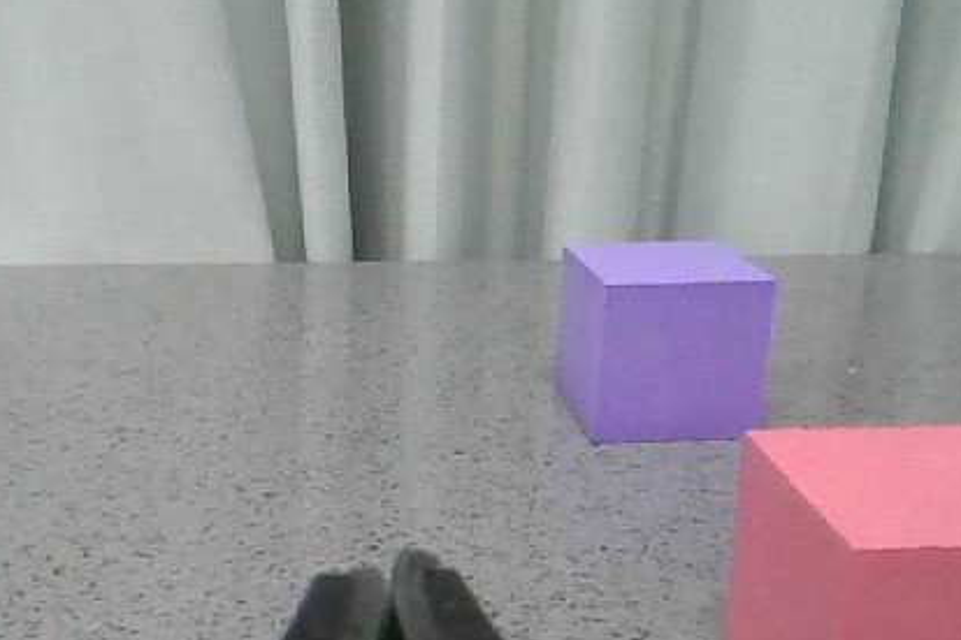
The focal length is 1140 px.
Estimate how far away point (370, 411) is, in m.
0.44
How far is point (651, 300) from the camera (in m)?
0.39
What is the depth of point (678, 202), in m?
0.70
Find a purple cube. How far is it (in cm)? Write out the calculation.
Position in the image: (667, 318)
Edges: (560, 342), (769, 342)
Apparent size = 769 - 560 = 209 px
Actual size ≈ 7.8 cm
Distance from the camera = focal length · actual size / apparent size = 1140 · 7.8 / 209 = 42.5 cm
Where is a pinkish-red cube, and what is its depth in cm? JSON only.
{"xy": [925, 606], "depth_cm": 22.3}
